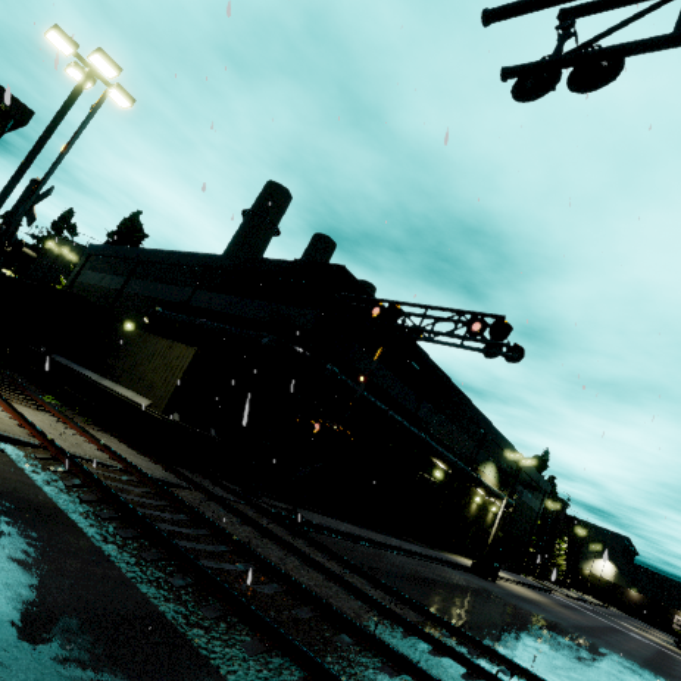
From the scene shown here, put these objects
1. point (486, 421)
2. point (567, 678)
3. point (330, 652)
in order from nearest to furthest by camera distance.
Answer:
point (330, 652)
point (567, 678)
point (486, 421)

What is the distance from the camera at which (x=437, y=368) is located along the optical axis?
30006 mm

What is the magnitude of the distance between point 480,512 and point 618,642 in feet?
46.3

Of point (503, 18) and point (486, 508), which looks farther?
point (486, 508)

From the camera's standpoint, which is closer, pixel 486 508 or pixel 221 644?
pixel 221 644

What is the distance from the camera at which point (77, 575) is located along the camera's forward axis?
5982 mm

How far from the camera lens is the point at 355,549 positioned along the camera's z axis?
1804 cm

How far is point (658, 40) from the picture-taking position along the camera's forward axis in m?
5.31

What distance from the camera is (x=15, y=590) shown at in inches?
199

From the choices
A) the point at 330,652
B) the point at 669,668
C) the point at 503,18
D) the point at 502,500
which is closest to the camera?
the point at 503,18

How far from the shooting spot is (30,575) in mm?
5507

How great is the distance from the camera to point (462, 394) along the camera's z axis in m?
33.1

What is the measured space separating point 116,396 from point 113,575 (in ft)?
45.8

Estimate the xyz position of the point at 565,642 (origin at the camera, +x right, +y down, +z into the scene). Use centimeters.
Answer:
(940, 1260, 1781)

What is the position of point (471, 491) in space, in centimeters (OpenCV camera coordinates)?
(1110, 1287, 3764)

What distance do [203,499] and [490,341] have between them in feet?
32.0

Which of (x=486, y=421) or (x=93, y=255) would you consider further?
(x=93, y=255)

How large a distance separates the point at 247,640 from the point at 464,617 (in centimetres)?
1087

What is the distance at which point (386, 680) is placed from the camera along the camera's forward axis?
20.2 ft

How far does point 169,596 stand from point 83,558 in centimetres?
138

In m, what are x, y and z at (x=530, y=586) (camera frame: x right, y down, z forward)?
(18.20, 23.58, 41.58)

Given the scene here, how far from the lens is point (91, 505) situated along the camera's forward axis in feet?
28.5

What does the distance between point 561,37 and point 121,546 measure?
9577mm
